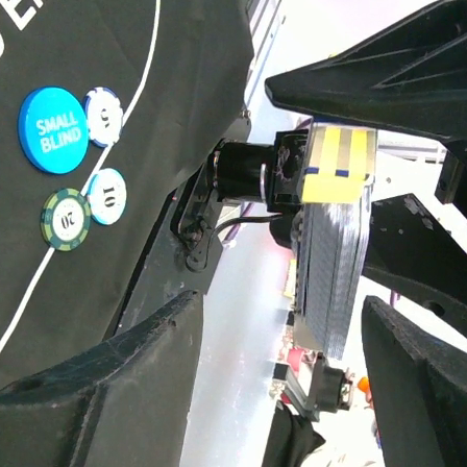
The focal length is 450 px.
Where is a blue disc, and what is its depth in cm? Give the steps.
Pixel: (52, 130)
Opposite edges: (54, 87), (54, 174)
Apparent size = 174 - 87 = 87 px
Real size ≈ 5.1 cm
Depth = focal length * real size / apparent size = 450 * 5.1 / 87 = 26.4 cm
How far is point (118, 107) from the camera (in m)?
0.324
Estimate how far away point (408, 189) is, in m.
0.434
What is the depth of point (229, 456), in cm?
65.2
